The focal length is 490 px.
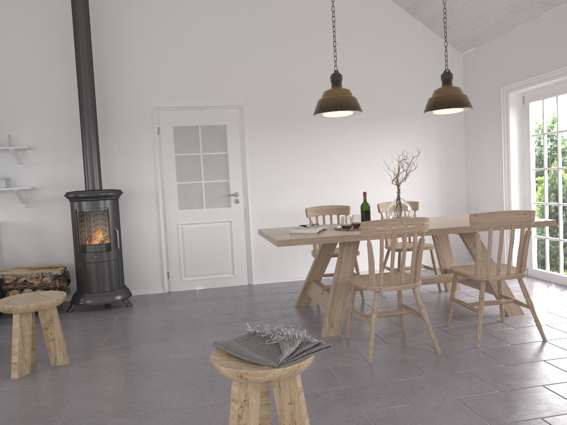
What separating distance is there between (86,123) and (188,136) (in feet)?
3.61

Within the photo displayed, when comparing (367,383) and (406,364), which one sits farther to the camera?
(406,364)

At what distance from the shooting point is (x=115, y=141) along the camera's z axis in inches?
211

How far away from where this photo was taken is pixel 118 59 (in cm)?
531

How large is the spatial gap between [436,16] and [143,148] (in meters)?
3.66

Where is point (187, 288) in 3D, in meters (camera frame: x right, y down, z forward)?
(-1.09, 0.86, 5.58)

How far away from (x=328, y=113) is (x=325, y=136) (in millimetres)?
1781

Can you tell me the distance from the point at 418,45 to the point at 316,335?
3958 millimetres

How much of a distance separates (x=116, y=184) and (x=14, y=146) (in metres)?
1.04

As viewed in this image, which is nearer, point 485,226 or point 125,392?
point 125,392

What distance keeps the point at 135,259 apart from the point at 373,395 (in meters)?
3.56

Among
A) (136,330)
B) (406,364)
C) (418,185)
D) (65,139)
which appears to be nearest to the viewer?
(406,364)

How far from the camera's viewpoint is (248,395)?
193 centimetres

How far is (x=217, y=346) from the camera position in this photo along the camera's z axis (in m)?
2.07

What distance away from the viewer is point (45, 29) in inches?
203

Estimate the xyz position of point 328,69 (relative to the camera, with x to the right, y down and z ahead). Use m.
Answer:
(0.53, -1.68, 5.76)

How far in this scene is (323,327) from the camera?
3704 millimetres

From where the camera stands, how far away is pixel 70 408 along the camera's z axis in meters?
2.66

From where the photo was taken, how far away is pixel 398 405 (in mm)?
2496

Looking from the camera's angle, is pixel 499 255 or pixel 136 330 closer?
pixel 499 255

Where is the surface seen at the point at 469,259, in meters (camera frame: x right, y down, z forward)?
(2.35, 0.59, 6.19)

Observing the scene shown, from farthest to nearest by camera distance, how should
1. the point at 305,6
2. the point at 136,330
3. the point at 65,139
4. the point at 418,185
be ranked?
the point at 418,185 → the point at 305,6 → the point at 65,139 → the point at 136,330

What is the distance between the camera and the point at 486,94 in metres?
5.64
